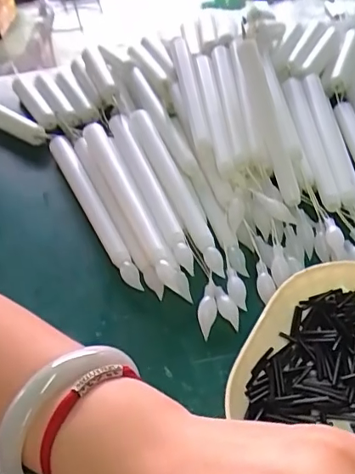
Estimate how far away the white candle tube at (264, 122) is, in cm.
36.1
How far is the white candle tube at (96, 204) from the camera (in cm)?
36.3
